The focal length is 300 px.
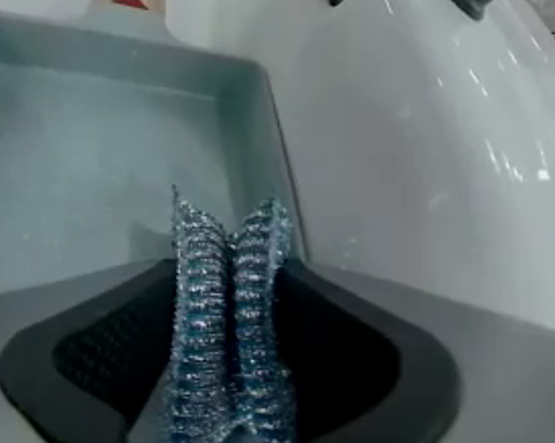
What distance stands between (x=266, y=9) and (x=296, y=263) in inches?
6.10

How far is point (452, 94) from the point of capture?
0.092 m

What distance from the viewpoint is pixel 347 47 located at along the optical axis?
117mm

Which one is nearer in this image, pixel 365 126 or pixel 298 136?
pixel 365 126

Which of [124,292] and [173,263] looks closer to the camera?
[124,292]

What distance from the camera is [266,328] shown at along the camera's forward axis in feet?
0.340

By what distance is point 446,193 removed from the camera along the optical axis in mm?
93

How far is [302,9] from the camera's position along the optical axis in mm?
135

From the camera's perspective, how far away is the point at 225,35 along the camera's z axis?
180 millimetres

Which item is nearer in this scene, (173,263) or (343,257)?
(173,263)

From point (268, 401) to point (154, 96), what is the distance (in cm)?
14.9

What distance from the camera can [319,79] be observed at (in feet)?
0.429

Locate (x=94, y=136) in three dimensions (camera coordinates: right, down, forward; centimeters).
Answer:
(-9.0, -3.7, 13.0)

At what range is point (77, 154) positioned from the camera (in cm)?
12.5

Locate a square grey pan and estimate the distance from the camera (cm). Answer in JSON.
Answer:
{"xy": [63, 179], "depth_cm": 12.1}

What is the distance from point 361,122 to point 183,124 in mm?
95

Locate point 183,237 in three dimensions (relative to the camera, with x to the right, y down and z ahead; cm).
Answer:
(-3.2, 0.7, 10.6)

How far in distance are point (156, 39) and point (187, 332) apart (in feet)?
0.436

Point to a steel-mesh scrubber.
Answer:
(225, 340)
